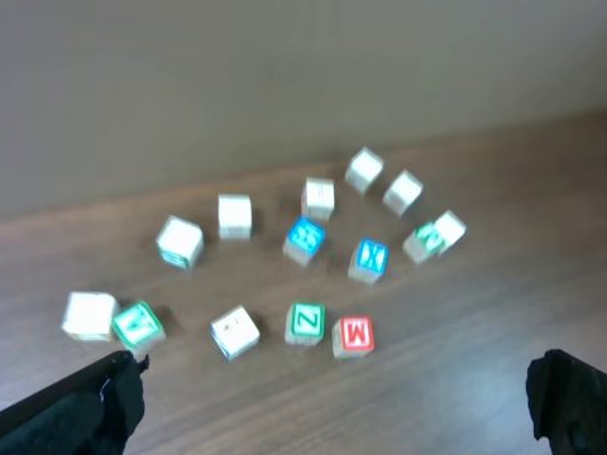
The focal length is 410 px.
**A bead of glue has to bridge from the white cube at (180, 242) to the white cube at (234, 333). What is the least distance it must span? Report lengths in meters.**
0.06

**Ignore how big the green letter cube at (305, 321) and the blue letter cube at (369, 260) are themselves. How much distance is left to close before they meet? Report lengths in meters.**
0.06

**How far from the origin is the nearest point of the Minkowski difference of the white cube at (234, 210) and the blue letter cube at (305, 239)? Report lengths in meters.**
0.03

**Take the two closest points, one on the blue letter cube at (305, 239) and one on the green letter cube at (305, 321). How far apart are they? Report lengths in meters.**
0.05

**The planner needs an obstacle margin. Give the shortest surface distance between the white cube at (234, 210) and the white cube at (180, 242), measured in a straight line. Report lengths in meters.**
0.02

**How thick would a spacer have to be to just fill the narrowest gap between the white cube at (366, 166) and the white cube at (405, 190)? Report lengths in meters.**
0.02

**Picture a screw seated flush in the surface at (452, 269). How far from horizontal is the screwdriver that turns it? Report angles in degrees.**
90

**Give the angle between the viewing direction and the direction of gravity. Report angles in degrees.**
31

